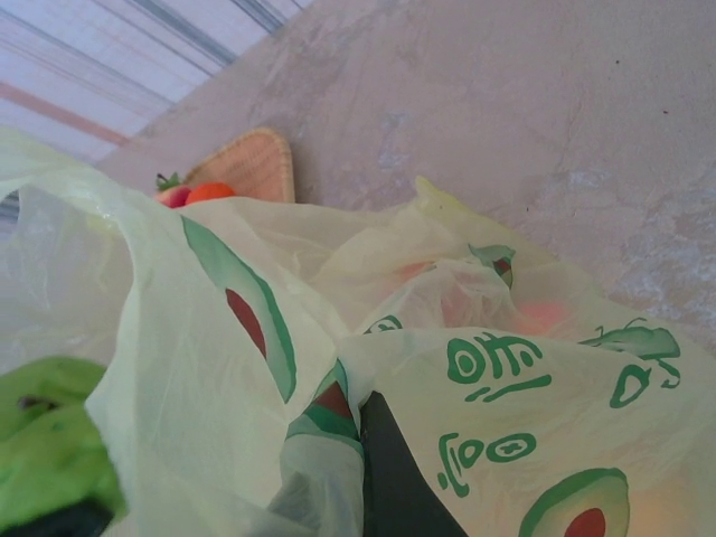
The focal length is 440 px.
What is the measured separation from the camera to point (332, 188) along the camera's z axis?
16.50 inches

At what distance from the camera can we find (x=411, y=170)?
0.370 metres

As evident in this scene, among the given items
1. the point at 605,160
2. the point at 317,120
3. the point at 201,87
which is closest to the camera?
the point at 605,160

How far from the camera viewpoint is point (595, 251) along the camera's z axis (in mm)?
275

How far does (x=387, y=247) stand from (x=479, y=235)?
0.066 meters

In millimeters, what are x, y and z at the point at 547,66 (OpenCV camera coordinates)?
(139, -144, 316)

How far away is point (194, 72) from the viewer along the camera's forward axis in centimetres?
57.7

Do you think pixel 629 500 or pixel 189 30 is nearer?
pixel 629 500

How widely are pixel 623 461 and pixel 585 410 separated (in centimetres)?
4.1

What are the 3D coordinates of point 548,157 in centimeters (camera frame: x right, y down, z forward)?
(13.4, -7.5, 30.4)

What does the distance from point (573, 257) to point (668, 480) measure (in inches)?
5.14

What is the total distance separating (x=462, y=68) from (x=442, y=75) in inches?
0.71

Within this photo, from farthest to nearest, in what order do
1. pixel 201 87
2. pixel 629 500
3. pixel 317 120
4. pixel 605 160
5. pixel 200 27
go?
pixel 201 87 → pixel 200 27 → pixel 317 120 → pixel 605 160 → pixel 629 500

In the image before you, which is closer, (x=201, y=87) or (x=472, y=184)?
(x=472, y=184)

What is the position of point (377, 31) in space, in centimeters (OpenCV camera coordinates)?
(2.1, -22.5, 42.2)

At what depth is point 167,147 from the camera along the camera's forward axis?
0.623m

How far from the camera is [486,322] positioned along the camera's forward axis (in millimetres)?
256

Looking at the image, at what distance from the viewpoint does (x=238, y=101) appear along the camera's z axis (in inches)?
21.25

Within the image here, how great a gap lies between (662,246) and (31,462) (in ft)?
1.040

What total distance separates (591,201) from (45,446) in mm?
308

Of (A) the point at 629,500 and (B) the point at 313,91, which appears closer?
(A) the point at 629,500

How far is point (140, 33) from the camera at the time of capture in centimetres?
51.2

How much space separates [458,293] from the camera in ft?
0.808
